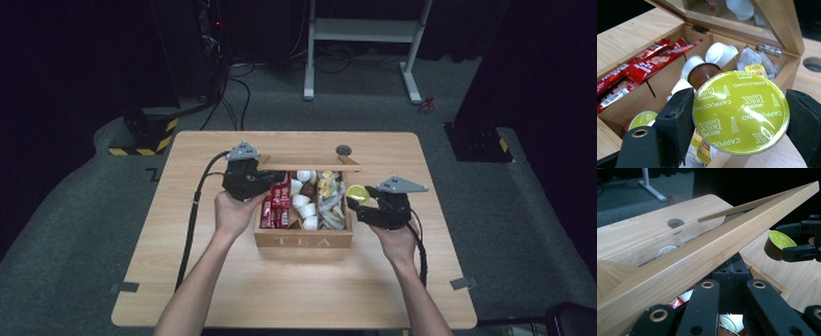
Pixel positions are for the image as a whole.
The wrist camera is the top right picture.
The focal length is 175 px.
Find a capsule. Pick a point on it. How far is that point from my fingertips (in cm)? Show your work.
Where the fingertips would meet: at (739, 106), depth: about 11.2 cm
Capsule: at (740, 112), depth: about 8.8 cm
Ahead = object depth - fingertip depth = 8.8 - 11.2 = -2.4 cm
Right of the fingertips: about -0.1 cm
Down from the fingertips: about 0.2 cm
Distance = sqrt(ahead^2 + right^2 + down^2) = sqrt((-2.4)^2 + (-0.1)^2 + 0.2^2) = 2.4 cm
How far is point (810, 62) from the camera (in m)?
0.351
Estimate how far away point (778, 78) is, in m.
0.213
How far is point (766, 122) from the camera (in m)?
0.086
